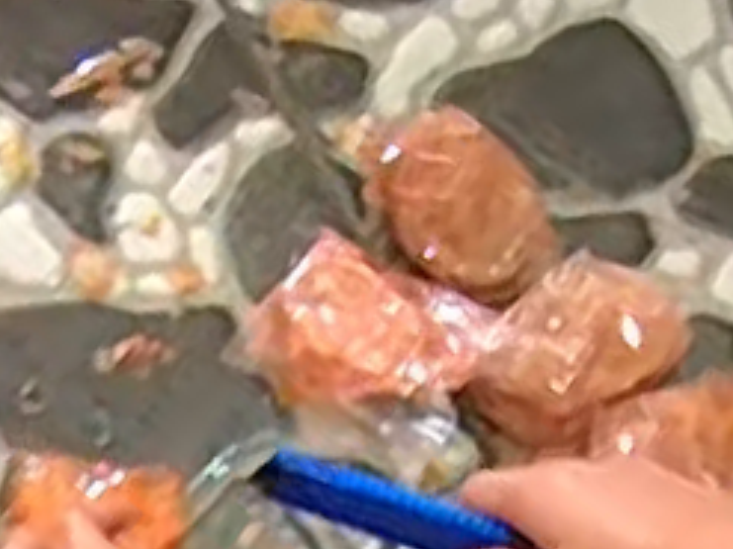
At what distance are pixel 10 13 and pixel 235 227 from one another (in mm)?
123

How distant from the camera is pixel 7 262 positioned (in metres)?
0.605

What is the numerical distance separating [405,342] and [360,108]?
4.33 inches

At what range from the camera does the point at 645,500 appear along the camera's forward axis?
44.2 cm

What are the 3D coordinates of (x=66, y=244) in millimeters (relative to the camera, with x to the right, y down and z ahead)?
(-108, -11, 607)

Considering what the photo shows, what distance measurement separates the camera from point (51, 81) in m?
0.634

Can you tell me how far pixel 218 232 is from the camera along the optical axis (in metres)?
0.616

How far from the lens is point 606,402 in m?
0.576

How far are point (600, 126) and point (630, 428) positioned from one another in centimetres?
12.7

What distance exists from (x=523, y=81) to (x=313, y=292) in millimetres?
126

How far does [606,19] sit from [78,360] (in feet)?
0.783

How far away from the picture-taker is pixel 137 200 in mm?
621

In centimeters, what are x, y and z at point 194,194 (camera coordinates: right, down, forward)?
(-6.3, -2.9, 62.3)

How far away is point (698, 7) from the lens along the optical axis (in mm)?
661

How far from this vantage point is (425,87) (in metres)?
0.646

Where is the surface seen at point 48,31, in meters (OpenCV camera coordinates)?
(-0.121, -0.093, 0.642)

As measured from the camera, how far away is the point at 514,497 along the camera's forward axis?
46.7 centimetres

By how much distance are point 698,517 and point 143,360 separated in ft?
0.762
